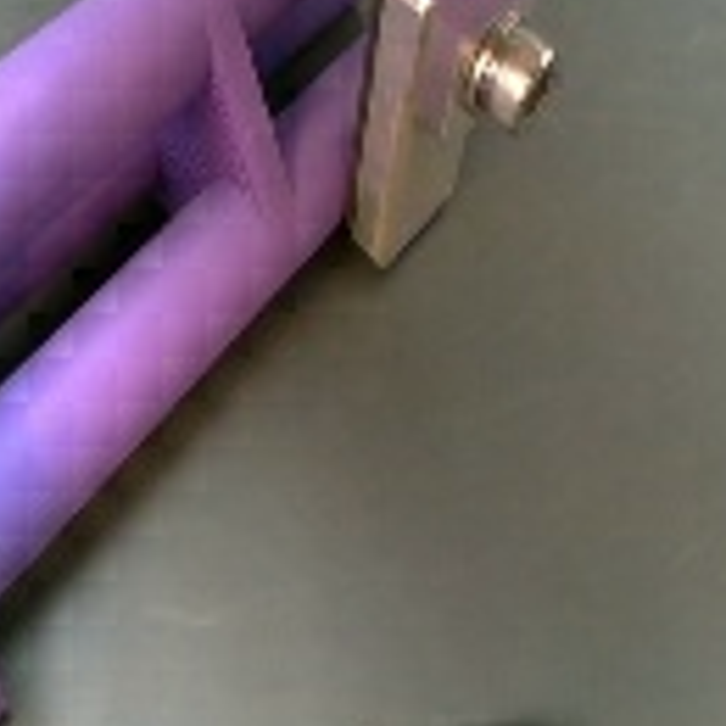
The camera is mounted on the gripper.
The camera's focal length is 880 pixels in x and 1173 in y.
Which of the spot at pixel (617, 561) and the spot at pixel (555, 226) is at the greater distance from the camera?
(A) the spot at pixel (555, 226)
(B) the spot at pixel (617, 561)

A

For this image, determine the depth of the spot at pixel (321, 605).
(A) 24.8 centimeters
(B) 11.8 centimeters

B

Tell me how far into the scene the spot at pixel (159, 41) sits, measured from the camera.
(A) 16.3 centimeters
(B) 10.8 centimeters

B

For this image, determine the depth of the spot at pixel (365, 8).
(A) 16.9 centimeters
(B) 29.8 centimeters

A

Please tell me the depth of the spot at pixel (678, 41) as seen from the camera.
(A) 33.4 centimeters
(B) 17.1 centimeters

B

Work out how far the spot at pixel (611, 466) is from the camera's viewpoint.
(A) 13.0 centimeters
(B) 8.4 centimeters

A

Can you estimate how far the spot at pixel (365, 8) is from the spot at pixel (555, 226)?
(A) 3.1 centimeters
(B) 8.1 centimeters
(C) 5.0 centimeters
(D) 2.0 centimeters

C

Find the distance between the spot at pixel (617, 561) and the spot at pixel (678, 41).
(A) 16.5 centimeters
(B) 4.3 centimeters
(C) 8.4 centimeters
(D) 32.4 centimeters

C

